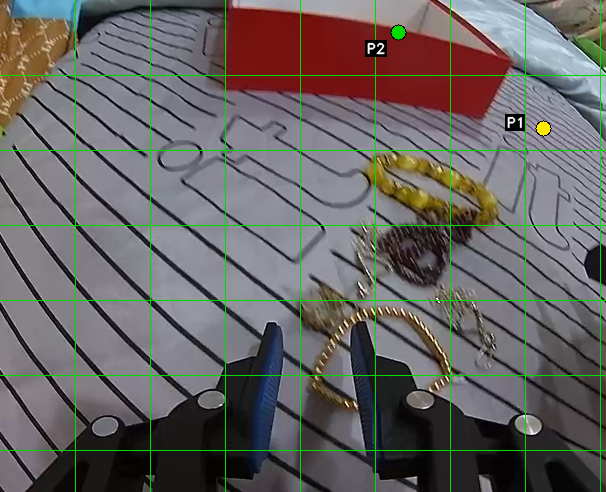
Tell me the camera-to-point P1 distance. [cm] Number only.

30.6

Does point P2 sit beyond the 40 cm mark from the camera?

nope

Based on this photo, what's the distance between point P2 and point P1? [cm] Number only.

21.5

